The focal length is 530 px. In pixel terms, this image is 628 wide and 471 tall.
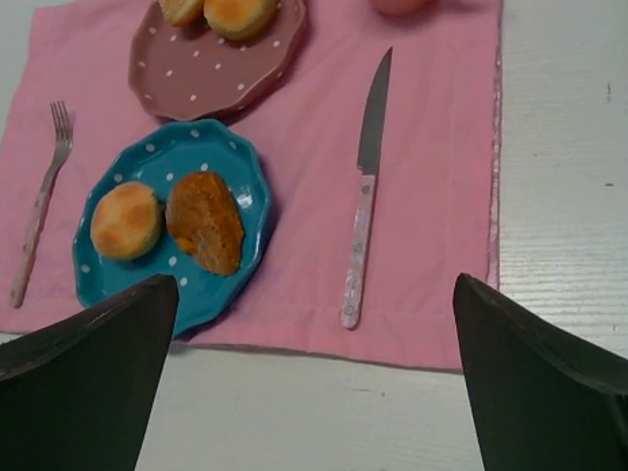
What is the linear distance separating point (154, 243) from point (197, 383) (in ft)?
0.407

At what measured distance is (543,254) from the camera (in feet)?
1.098

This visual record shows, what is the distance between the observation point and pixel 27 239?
53.4 centimetres

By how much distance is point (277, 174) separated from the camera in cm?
43.7

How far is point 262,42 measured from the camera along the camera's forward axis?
488mm

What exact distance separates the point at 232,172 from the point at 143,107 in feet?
0.414

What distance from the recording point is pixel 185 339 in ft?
1.370

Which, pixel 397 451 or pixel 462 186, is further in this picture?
pixel 462 186

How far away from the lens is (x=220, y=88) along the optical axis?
0.491 m

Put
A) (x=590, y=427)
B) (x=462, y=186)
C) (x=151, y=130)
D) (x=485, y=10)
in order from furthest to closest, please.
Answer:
1. (x=151, y=130)
2. (x=485, y=10)
3. (x=462, y=186)
4. (x=590, y=427)

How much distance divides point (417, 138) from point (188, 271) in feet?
0.697

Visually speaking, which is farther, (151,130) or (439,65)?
(151,130)

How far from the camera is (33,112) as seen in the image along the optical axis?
0.608 metres

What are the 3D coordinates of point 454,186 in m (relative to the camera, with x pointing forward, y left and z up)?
(0.370, -0.099, 0.035)

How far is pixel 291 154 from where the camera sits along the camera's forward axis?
1.440ft

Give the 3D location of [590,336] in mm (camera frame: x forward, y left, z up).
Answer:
(308, -166, -61)

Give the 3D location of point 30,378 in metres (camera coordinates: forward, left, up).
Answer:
(0.082, 0.043, -0.022)

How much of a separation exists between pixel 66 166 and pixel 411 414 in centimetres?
42.5

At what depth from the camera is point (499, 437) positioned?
0.360 ft

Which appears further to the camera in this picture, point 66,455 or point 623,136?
point 623,136

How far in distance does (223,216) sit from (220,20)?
186 millimetres

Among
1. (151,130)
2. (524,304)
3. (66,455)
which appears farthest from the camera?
(151,130)

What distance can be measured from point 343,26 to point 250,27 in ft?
0.278
